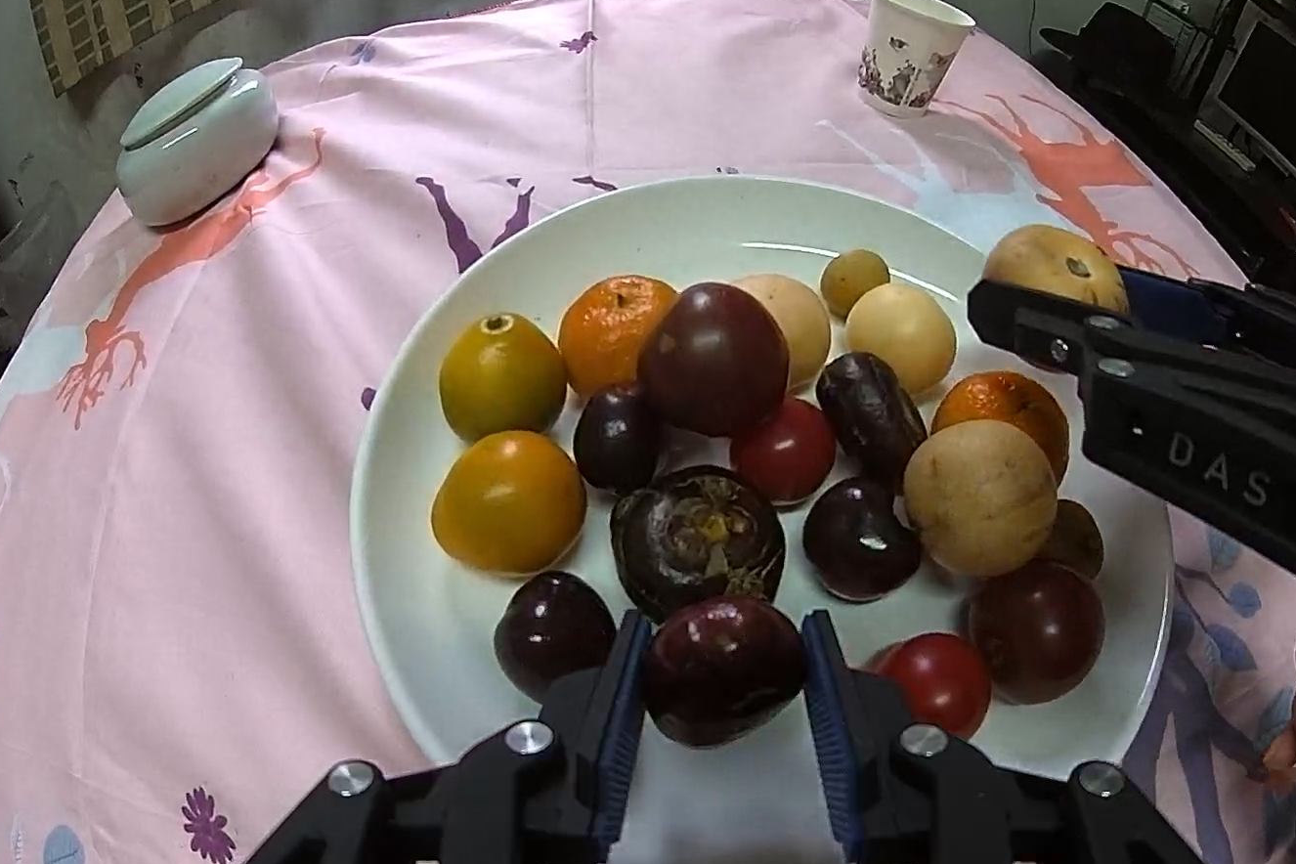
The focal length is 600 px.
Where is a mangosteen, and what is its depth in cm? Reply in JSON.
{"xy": [696, 541], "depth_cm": 14.7}
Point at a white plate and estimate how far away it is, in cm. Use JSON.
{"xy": [410, 478], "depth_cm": 15.8}
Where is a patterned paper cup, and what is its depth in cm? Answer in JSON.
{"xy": [911, 53], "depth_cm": 30.0}
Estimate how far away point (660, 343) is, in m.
0.146
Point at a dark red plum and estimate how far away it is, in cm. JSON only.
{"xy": [723, 669], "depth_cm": 10.1}
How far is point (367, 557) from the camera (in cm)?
13.5
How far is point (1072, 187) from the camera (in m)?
0.308
